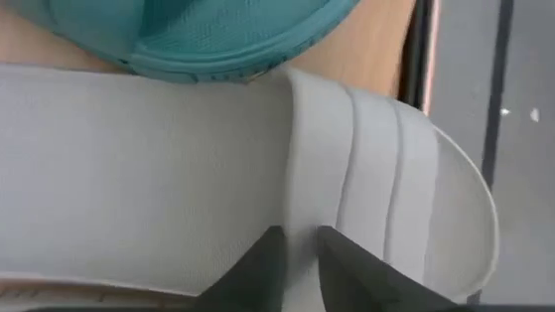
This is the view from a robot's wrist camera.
Based on this camera view, which vertical direction (up or down) moves the gripper away from the inner grey-white slide located at 131,174? Answer in JSON.
Answer:
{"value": "down"}
The inner grey-white slide located at 131,174 right or left of gripper? Answer in JSON.
Answer:
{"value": "left"}
Is the straight-line separation between the teal slide located at 189,41 and the gripper's fingertips at most 0.037 m? Answer in JSON.
Answer:
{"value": false}
